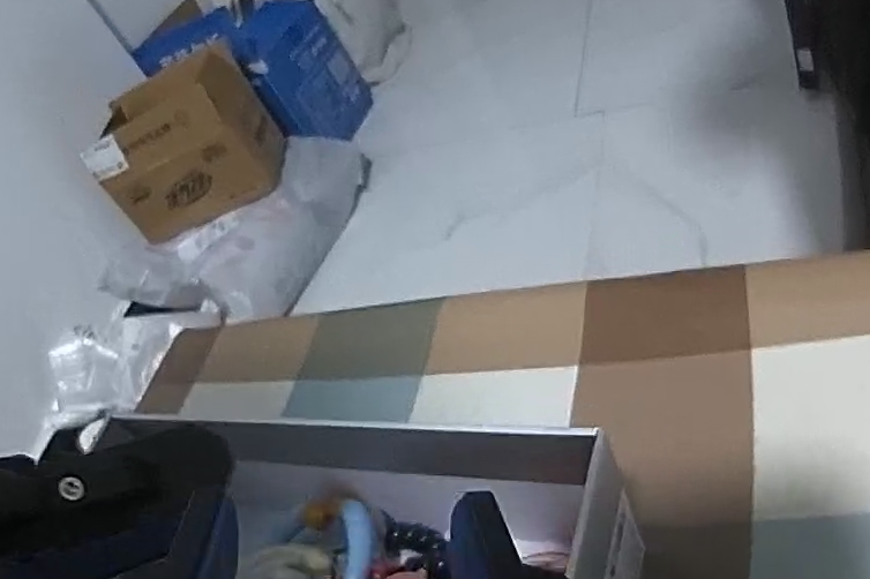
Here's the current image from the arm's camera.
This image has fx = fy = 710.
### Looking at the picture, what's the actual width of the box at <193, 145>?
Just about 28.4 cm.

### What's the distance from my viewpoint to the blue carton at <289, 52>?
121.5 cm or so.

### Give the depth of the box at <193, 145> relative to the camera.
Somewhere near 105.3 cm.

